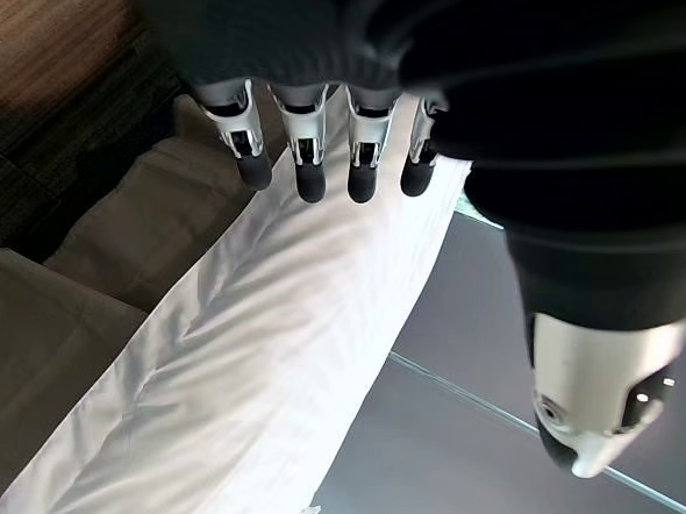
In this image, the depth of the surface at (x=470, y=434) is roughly 116.1 centimetres.
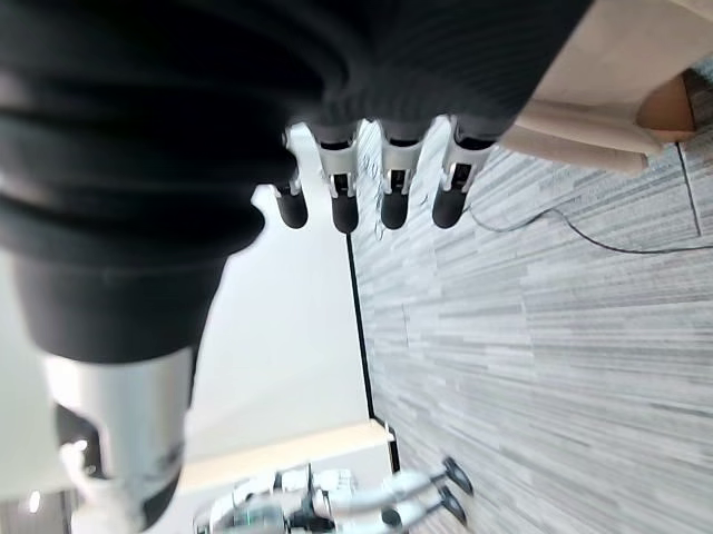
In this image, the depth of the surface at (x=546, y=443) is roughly 82.4 centimetres.
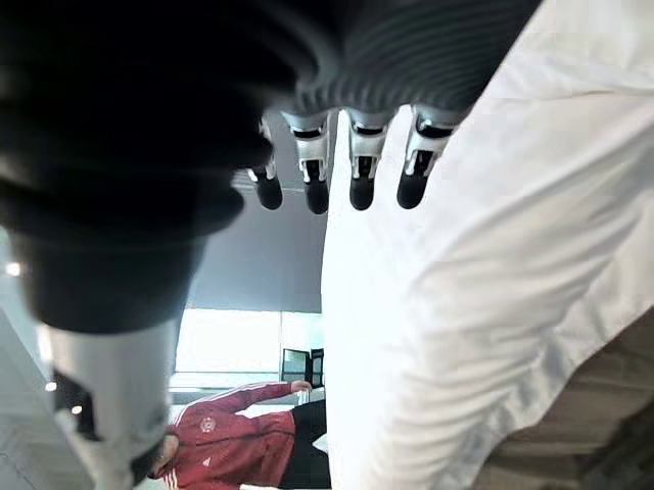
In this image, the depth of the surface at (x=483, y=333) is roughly 29.2 centimetres.
